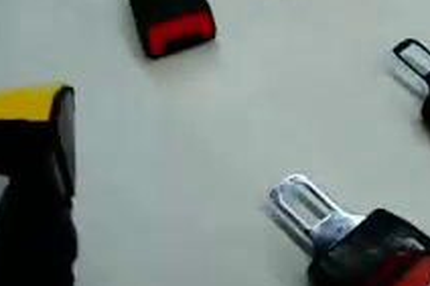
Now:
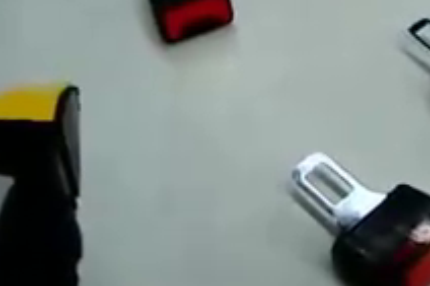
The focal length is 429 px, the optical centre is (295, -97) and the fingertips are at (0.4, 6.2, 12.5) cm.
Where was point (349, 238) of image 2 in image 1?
[325, 260]
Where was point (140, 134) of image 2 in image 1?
[124, 148]
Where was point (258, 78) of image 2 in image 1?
[242, 94]
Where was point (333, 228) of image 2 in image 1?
[310, 249]
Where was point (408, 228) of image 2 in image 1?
[383, 252]
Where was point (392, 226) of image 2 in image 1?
[367, 250]
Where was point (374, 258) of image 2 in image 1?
[349, 281]
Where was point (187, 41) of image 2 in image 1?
[170, 57]
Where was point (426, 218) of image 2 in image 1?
[402, 243]
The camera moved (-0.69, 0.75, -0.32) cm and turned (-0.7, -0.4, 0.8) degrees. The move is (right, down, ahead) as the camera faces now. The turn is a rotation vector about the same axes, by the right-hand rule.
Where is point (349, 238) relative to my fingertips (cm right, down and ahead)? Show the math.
Same point in image 1: (325, 260)
Lens distortion: too large to triangulate
Depth by eye ≈ 13.5 cm
Right of the camera ≈ 2.2 cm
Down from the camera ≈ 13.7 cm
From the fingertips = (right, down, depth) - fingertips = (2.2, 13.7, 13.5) - (0.4, 6.2, 12.5) = (1.8, 7.5, 1.0) cm
Between the fingers? no
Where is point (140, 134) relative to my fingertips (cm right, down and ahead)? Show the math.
Same point in image 1: (124, 148)
Lens distortion: too large to triangulate
Depth by eye ≈ 19.8 cm
Right of the camera ≈ -8.4 cm
Down from the camera ≈ 12.6 cm
From the fingertips = (right, down, depth) - fingertips = (-8.4, 12.6, 19.8) - (0.4, 6.2, 12.5) = (-8.8, 6.4, 7.3) cm
Between the fingers? no
